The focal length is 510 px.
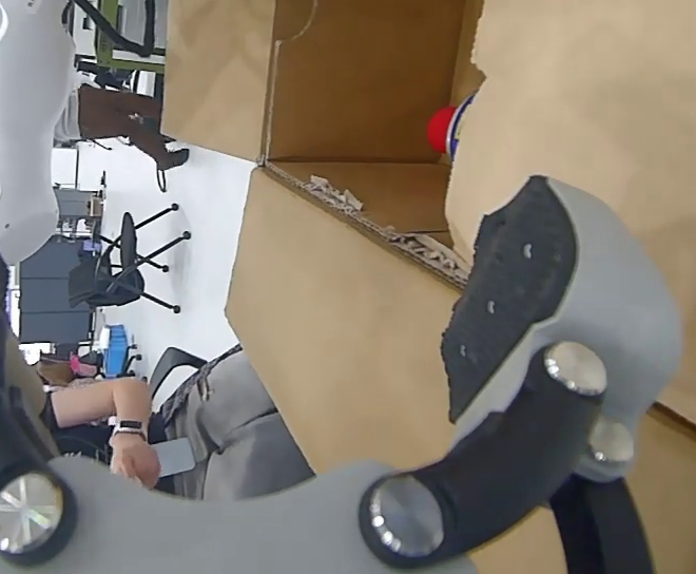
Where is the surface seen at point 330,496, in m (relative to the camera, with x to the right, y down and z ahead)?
(-0.003, 0.025, 0.067)

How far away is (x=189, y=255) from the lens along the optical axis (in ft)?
11.342

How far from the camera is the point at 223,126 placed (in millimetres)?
378

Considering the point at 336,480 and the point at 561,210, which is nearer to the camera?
the point at 336,480

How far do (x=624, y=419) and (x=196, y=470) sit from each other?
3.719 feet

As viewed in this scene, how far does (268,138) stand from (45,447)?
0.963ft

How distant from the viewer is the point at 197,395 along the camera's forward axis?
114.3 cm

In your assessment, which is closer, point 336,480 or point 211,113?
point 336,480

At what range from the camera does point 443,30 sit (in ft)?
1.215

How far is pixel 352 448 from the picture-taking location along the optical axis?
0.816 feet

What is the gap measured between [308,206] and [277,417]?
0.762 m

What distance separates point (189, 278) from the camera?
3440 mm

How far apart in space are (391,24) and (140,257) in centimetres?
385.9

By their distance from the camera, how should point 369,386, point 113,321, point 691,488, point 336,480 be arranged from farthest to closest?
point 113,321 → point 369,386 → point 691,488 → point 336,480

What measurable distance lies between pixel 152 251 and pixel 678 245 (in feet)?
13.732

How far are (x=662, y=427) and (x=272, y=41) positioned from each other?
0.296m

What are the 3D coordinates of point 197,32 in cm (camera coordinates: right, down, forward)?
(-12.9, -21.7, 39.1)

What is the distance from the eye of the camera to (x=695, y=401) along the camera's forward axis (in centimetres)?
13.6

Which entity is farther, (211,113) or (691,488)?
(211,113)

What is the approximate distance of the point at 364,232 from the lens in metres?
0.235

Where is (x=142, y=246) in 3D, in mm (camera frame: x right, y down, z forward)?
(-1724, -287, 4029)

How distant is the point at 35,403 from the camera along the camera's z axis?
0.266 ft

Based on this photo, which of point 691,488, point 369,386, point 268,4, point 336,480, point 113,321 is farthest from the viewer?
point 113,321
